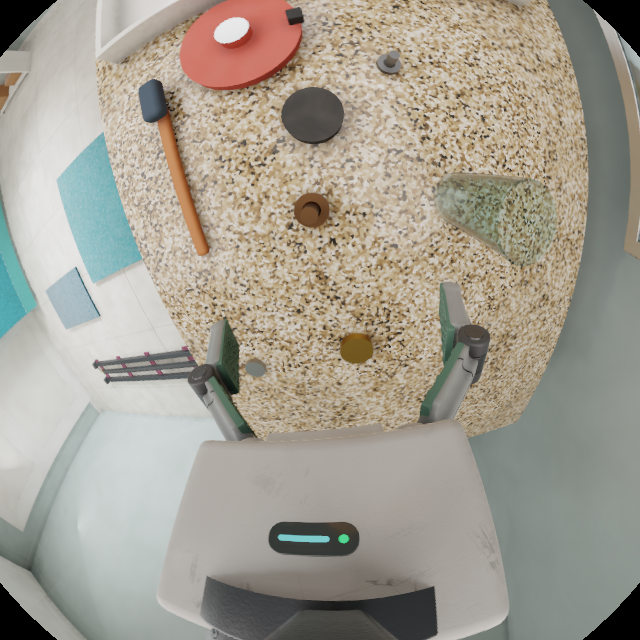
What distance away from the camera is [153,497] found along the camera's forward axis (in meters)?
1.386

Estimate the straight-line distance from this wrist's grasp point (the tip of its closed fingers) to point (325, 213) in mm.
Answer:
165

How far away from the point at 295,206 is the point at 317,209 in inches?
1.40

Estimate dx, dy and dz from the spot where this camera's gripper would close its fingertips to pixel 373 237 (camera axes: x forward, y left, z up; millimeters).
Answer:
(138, -59, 101)

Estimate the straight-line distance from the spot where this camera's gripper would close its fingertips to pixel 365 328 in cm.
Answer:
22.2

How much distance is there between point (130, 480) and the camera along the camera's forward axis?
59.55 inches

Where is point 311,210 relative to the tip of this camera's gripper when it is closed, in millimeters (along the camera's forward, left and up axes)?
(74, 17, 106)

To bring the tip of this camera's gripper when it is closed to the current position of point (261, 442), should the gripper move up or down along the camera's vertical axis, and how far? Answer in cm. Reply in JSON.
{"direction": "down", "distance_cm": 3.6}

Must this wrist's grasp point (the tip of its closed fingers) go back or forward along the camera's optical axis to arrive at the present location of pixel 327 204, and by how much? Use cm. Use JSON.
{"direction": "forward", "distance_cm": 10.7}

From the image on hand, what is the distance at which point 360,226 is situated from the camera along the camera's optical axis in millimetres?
289

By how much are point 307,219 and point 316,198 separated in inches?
1.79

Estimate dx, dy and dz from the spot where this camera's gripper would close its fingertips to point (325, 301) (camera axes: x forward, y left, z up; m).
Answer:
(0.190, 0.001, 0.023)

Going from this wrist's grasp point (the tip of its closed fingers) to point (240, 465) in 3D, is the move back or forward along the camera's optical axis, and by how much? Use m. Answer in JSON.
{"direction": "back", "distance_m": 0.103}

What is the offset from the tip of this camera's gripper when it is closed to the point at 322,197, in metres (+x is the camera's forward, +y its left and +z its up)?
(0.102, 0.005, 0.137)

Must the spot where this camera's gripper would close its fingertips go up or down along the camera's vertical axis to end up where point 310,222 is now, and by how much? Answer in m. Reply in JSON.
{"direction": "up", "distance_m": 0.096}

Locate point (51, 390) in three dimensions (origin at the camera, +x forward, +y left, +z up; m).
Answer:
(1.636, 3.206, -0.842)

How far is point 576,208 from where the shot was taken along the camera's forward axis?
0.227m

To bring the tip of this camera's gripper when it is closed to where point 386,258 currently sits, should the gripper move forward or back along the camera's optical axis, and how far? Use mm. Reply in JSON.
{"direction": "forward", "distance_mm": 152}

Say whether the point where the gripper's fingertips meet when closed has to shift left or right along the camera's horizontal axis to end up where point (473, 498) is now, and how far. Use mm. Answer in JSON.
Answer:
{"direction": "right", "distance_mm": 24}

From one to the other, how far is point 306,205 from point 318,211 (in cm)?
1.6
